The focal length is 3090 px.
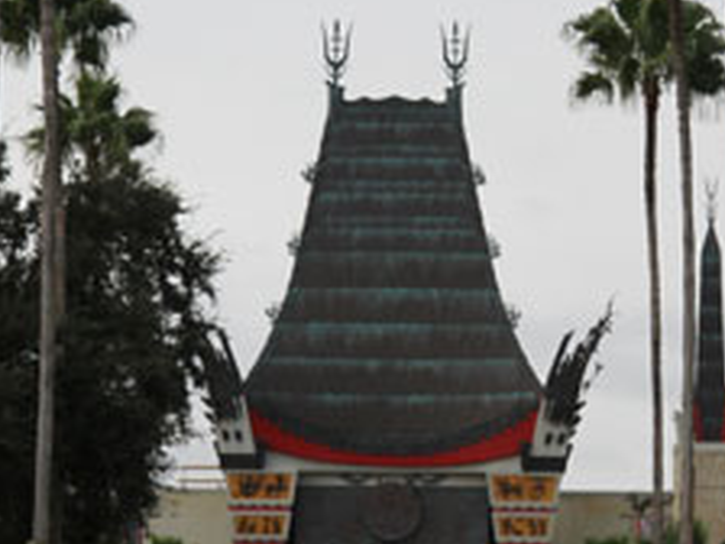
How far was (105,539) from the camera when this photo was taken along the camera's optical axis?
7349cm

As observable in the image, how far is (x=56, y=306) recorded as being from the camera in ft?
184

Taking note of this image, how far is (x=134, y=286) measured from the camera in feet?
241

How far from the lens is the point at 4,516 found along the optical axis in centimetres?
7029

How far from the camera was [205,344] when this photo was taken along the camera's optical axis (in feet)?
250

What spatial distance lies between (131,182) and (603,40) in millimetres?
12112

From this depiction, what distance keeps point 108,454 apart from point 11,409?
289cm

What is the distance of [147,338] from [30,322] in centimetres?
278

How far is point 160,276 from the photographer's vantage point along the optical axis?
7441 centimetres

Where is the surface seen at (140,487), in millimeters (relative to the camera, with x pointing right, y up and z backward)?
(-4990, -4847, -70090)

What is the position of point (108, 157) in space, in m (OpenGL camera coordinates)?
(-6.28, 2.85, -76.77)

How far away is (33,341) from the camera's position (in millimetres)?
69919

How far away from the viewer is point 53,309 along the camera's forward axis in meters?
50.7

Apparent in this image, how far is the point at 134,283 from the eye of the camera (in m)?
73.4

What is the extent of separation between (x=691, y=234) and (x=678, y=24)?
5.51 meters

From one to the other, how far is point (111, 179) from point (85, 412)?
711 centimetres

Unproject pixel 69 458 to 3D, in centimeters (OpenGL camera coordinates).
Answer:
(-652, -414, -6932)
